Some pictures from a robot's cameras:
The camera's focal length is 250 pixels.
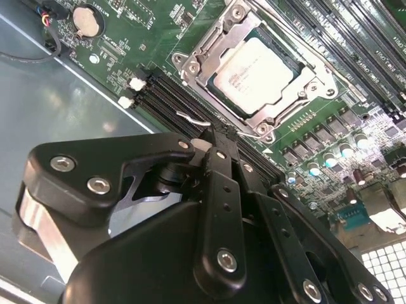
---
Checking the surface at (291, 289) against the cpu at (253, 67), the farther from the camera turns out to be the cpu at (253, 67).
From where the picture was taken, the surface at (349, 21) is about 144 mm away.
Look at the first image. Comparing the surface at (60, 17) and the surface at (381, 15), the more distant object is the surface at (60, 17).
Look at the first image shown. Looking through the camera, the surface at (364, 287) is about 79 mm away.
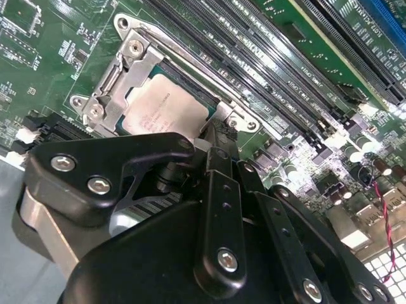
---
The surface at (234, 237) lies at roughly 71 mm from the camera.
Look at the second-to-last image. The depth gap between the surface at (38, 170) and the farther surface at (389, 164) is 116 mm.
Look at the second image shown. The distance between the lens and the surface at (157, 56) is 134 mm.
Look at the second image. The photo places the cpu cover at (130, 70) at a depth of 138 mm.
